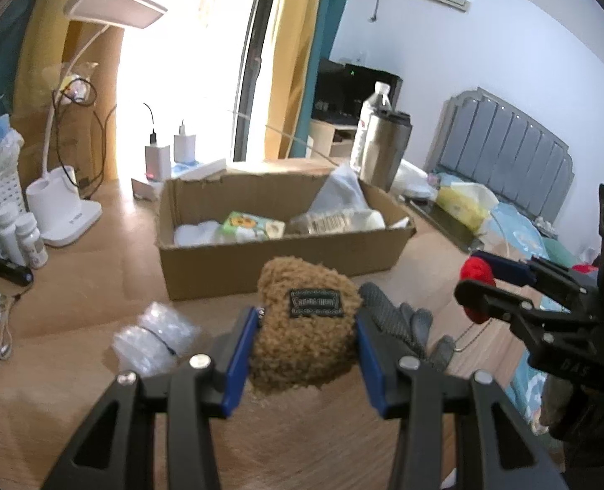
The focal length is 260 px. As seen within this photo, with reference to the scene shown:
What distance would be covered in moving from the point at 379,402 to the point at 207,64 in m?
1.477

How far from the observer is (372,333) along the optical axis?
9.5 centimetres

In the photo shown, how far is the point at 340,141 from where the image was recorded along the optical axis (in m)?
1.403

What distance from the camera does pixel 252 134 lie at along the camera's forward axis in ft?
4.246

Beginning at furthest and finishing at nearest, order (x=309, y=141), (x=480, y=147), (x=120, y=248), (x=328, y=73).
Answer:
(x=480, y=147), (x=328, y=73), (x=309, y=141), (x=120, y=248)

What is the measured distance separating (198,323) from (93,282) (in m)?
0.132

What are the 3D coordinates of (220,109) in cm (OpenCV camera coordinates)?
(-43.1, -72.3, 117.6)

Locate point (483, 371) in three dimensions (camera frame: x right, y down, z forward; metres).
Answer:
(0.062, 0.043, 0.063)

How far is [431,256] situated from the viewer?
348mm

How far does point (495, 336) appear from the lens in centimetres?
23.3

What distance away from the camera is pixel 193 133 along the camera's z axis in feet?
1.325

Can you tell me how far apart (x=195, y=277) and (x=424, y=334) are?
214 mm

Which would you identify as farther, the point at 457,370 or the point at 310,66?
the point at 310,66

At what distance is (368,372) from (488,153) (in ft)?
7.818

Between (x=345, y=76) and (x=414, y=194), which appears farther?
(x=345, y=76)

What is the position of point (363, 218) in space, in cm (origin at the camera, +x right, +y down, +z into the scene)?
(7.3, -3.2, 30.2)

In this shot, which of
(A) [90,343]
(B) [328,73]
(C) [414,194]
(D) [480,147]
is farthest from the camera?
(D) [480,147]

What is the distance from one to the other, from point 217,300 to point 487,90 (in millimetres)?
2454

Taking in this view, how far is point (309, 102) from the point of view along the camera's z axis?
3.634ft

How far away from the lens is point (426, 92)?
5.525 feet

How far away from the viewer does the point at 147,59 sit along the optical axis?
84.1 cm

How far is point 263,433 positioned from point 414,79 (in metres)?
2.353

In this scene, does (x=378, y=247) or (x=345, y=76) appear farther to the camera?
(x=345, y=76)
